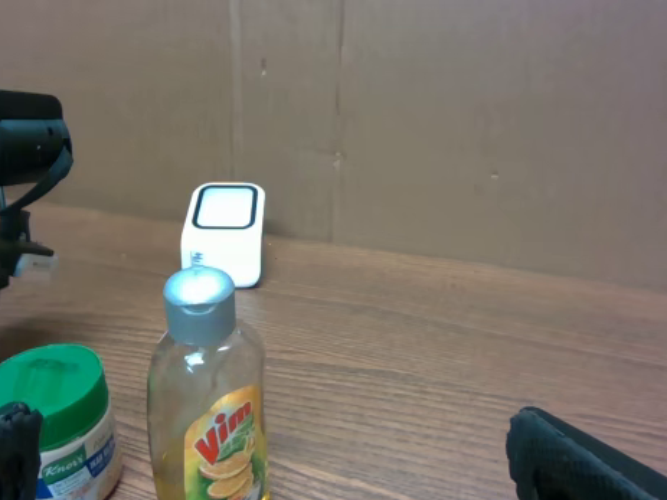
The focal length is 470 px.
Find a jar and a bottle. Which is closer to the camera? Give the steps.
Jar: pixel (51, 376), depth ≈ 26.6 cm
Bottle: pixel (208, 432), depth ≈ 21.9 cm
Depths: 21.9 < 26.6
Closer to the camera: bottle
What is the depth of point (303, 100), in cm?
59.5
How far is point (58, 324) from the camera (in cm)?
46.3
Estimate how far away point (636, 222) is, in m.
0.52
